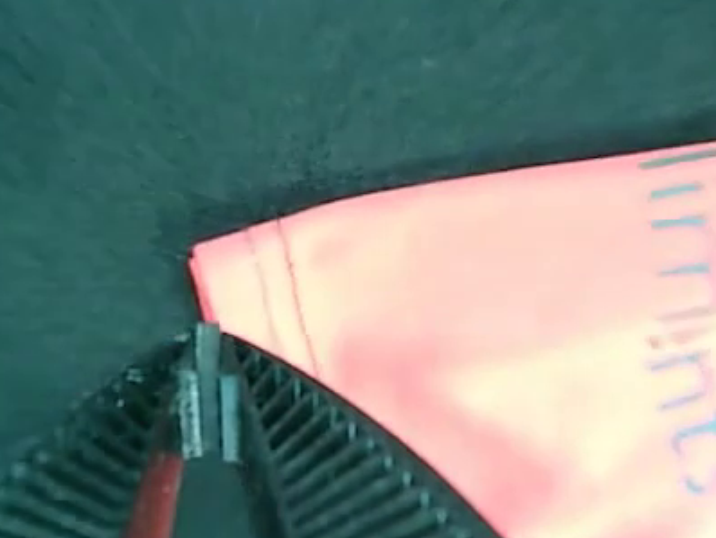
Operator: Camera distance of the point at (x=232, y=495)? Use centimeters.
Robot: 20.4 cm.
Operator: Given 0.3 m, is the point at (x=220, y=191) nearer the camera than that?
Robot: Yes.
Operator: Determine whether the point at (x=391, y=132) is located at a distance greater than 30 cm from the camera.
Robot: No.
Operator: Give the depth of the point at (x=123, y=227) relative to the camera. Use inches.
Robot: 7.6 in.
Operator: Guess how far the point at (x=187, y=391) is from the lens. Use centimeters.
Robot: 12.1 cm.
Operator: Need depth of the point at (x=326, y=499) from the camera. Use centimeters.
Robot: 9.5 cm.
